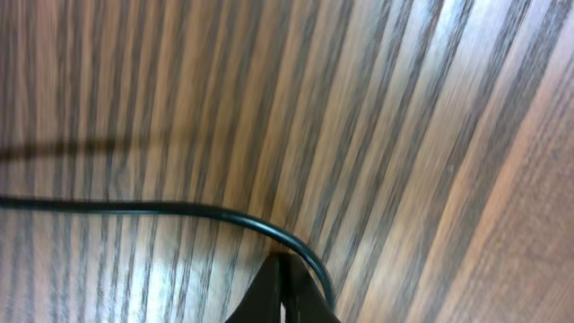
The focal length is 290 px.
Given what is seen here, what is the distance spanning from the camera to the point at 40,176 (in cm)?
8.0

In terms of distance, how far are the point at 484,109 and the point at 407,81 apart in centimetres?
2.8

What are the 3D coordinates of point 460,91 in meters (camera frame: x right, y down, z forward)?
(0.054, -0.021, 0.088)

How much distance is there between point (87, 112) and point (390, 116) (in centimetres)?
8.5

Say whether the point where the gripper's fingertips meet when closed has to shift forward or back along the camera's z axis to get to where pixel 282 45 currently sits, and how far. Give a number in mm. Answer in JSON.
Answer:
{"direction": "back", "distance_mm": 17}

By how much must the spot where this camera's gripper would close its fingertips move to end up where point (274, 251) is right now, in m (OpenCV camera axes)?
(-0.003, -0.005, 0.001)

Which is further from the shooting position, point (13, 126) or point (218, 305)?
point (218, 305)

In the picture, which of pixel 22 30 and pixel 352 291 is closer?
pixel 22 30

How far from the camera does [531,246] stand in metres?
0.109

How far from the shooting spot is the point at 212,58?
0.077 metres

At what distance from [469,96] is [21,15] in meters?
0.122

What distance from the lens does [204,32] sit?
0.246ft

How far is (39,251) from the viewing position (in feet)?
0.280

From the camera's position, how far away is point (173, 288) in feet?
0.311

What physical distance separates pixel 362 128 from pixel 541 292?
10.6 cm

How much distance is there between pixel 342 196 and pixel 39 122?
0.087 m

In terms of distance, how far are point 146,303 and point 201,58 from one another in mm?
80

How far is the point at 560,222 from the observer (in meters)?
0.108

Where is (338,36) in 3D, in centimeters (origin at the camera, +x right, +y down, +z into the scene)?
(1.5, -3.4, 7.9)

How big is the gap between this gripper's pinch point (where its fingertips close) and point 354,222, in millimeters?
28

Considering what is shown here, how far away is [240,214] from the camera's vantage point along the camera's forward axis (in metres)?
0.090

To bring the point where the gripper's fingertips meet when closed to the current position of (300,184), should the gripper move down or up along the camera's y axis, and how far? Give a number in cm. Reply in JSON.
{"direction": "up", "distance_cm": 2.8}

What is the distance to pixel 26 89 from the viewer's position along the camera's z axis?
0.073m

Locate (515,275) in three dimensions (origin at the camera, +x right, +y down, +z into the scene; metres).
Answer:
(0.090, 0.045, 0.112)
